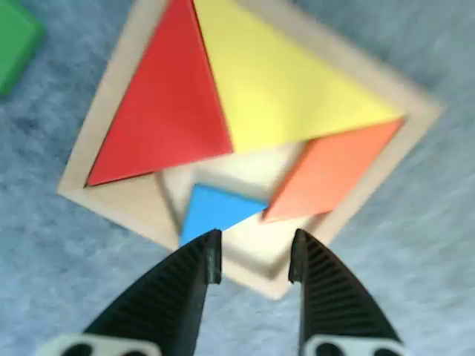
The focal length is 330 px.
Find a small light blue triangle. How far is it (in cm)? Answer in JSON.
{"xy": [216, 211], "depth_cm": 15.7}
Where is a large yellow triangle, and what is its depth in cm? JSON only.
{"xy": [282, 89], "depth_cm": 13.0}
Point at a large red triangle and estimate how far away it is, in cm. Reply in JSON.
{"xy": [167, 111], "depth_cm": 13.6}
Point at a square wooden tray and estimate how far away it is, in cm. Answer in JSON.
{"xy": [101, 122], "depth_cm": 14.0}
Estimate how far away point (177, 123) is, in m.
0.138
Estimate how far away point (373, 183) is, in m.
0.146
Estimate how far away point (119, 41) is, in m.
0.128
